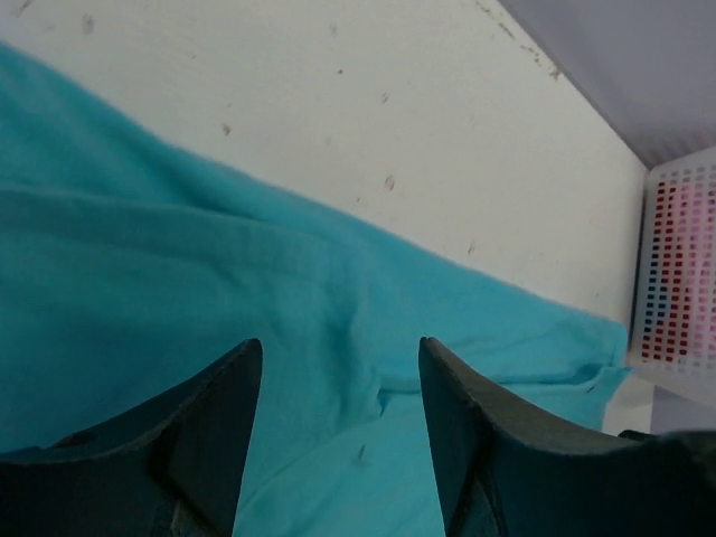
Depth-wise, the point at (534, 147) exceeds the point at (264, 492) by 6.6 inches.
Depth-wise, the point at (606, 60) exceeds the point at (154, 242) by 9.6 inches.
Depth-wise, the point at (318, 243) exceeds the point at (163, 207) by 1.9 inches.
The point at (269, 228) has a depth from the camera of 7.3 inches.
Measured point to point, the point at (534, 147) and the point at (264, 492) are 12.6 inches apart.
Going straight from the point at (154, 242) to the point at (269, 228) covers 1.8 inches.
